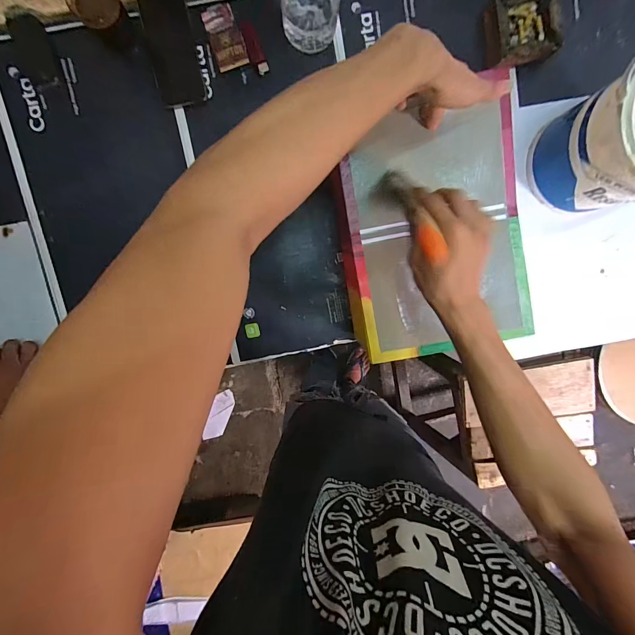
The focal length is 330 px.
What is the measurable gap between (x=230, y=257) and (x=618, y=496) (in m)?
2.366

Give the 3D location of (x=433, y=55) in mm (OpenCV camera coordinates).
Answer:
(99, -224, 279)

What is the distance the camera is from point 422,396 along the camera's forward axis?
1.525 m

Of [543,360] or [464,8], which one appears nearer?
[464,8]

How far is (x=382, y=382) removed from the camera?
1524 mm

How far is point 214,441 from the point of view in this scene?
59.93 inches

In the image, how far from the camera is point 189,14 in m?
0.545

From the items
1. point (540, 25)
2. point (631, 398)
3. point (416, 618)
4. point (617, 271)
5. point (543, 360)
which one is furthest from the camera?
point (631, 398)

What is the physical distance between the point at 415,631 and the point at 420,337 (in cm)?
33.8

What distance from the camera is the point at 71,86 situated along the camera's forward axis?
22.53 inches

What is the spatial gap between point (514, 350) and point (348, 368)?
722 millimetres

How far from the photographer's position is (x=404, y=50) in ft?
0.880

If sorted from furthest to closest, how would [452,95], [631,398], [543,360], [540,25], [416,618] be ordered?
[631,398] > [543,360] > [540,25] > [452,95] > [416,618]

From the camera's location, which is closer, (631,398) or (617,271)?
(617,271)

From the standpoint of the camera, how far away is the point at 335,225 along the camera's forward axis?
59.4cm

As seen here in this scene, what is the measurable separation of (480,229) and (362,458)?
31.5cm

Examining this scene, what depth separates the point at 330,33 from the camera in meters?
0.553

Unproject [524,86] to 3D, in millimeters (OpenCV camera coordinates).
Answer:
(371, -414, 585)

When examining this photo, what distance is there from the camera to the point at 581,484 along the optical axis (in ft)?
1.016

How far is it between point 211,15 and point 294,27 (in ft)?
0.452

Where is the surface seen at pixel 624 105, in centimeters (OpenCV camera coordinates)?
(37.7, -26.1, 40.2)

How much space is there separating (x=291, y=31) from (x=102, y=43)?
32.5 cm

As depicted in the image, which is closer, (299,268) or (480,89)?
(480,89)
